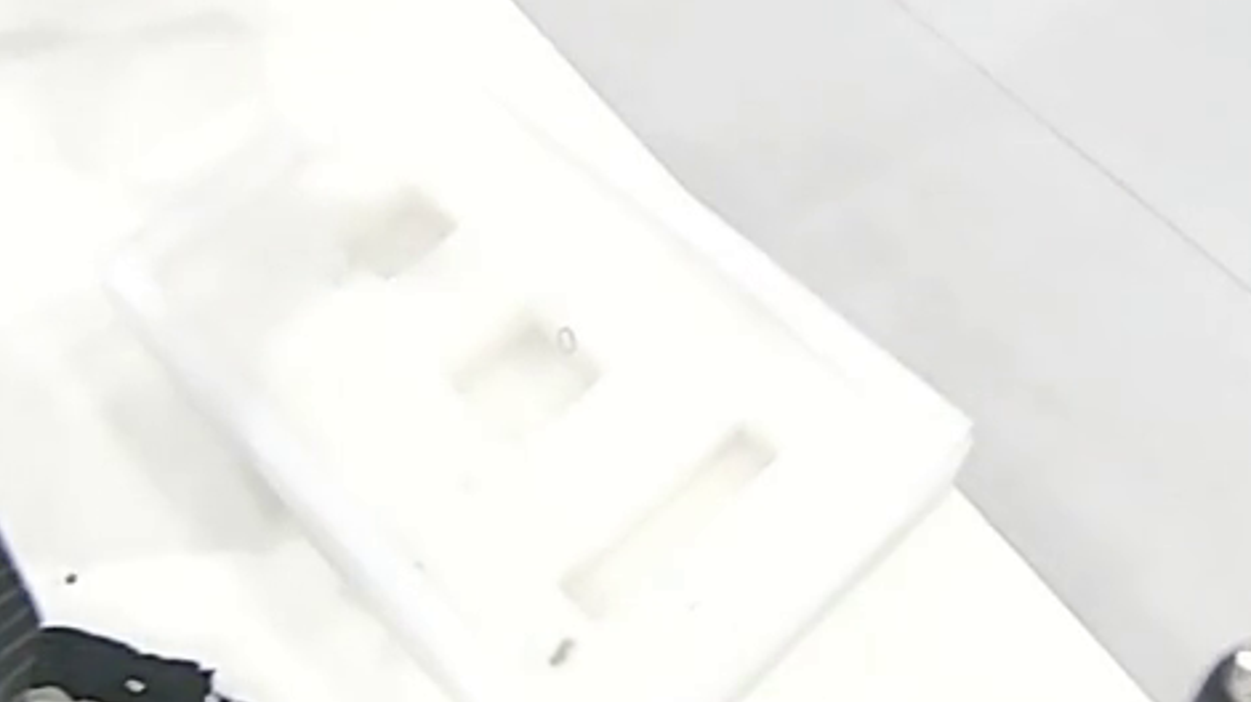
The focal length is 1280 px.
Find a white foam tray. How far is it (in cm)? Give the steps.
Pixel: (562, 461)
Edges: (338, 572), (708, 216)
Apparent span = √((708 - 338)² + (572 - 216)²) = 513 px
Actual span ≈ 20.7 cm
Distance = focal length · actual span / apparent span = 1280 · 20.7 / 513 = 51.6 cm
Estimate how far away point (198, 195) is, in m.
0.589
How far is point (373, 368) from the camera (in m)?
0.501
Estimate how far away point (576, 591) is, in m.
0.450
